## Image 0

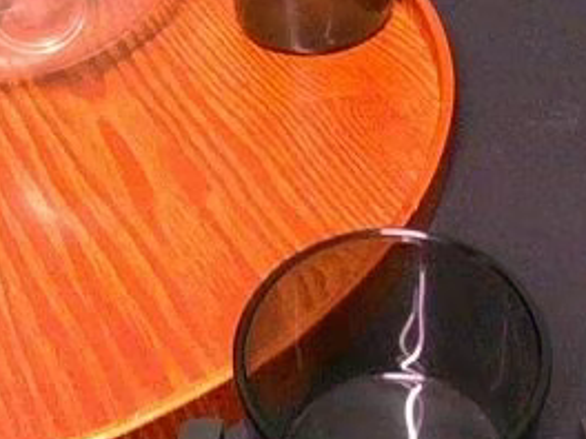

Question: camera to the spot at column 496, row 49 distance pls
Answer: about 34.2 centimetres

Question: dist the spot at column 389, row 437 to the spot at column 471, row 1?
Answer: about 21.4 centimetres

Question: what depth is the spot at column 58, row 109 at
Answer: about 33.5 centimetres

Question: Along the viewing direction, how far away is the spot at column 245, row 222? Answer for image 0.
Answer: about 28.4 centimetres

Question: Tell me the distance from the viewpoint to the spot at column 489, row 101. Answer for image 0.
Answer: about 32.1 centimetres

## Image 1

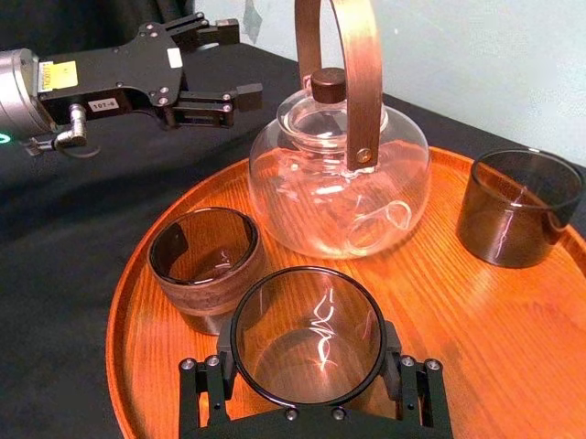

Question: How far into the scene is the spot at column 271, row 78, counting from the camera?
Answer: about 57.0 centimetres

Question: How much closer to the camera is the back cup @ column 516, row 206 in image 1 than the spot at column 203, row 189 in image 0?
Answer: 8.0 centimetres

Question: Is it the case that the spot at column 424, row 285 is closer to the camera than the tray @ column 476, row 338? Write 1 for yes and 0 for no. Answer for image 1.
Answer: 0

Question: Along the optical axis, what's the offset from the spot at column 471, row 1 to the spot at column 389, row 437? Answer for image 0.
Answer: about -14.2 centimetres

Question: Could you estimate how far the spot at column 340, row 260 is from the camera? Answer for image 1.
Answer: about 27.6 centimetres

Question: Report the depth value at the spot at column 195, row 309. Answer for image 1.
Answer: about 21.3 centimetres

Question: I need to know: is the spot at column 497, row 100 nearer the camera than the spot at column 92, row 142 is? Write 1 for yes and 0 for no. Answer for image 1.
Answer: 1

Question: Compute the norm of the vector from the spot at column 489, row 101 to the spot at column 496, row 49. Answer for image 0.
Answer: about 3.3 centimetres

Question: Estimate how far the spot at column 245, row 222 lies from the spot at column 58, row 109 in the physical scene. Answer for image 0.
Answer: about 9.8 centimetres

